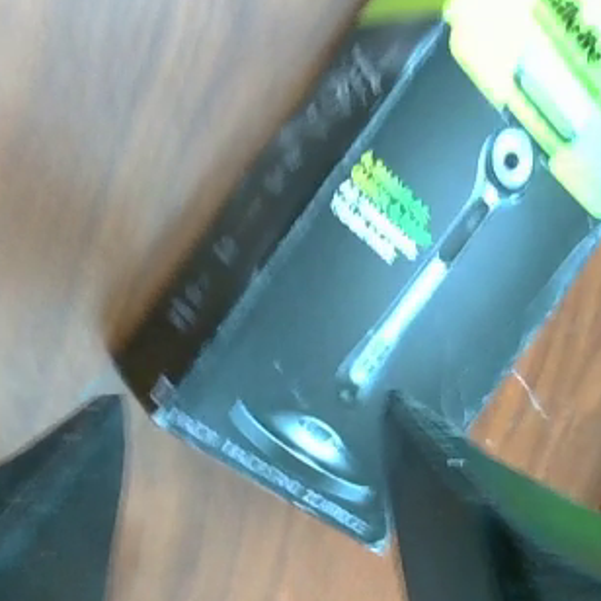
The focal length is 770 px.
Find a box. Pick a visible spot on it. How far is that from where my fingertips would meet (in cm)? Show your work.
Where the fingertips would meet: at (252, 410), depth ≈ 14.9 cm
Box: at (492, 112), depth ≈ 22.8 cm
Forward = object depth − fingertip depth = 22.8 − 14.9 = 7.9 cm
Right of the fingertips ≈ 7.1 cm
Down from the fingertips ≈ -7.9 cm
Distance = √(forward² + right² + down²) = √(7.9² + 7.1² + (-7.9)²) = 13.2 cm
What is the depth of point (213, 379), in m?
0.213
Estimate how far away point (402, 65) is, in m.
0.212
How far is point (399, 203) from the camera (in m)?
0.223
